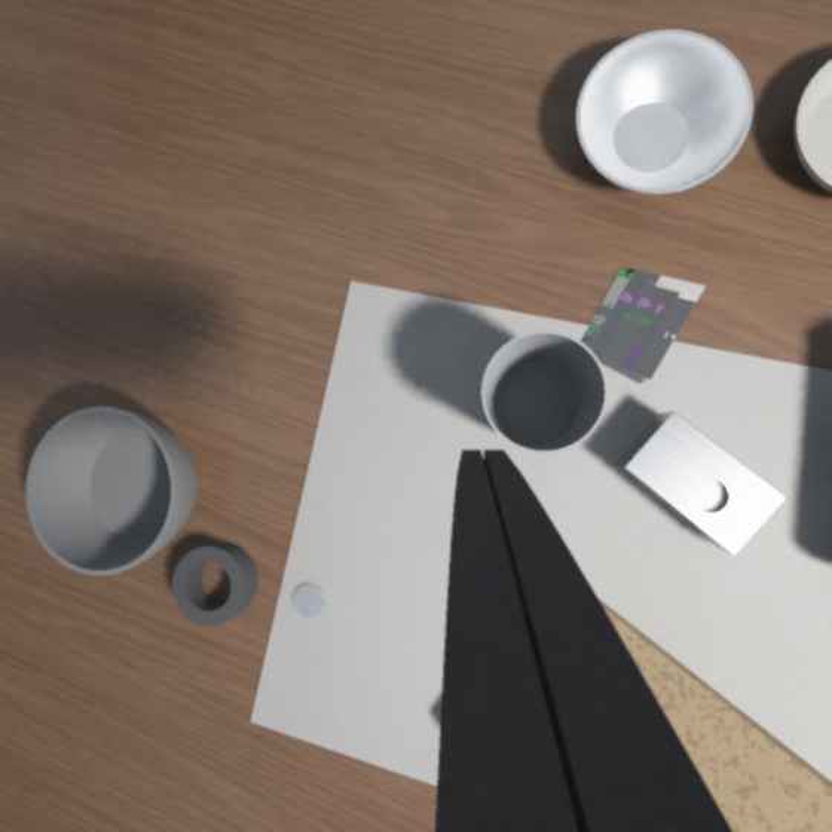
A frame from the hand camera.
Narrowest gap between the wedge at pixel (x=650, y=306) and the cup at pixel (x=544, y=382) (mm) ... 13
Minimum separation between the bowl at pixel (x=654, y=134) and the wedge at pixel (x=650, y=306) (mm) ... 43
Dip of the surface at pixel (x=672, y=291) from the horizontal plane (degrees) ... 33
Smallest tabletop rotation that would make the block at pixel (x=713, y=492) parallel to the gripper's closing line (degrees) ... 40
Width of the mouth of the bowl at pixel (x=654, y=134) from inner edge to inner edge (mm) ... 90
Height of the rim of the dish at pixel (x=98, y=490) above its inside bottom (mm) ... 40
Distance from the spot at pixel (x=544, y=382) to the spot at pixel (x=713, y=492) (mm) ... 112
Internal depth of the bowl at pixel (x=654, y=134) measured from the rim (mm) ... 27
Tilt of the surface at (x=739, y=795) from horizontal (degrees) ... 37
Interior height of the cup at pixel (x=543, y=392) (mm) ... 80
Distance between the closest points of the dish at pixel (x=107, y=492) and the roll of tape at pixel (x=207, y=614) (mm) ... 14
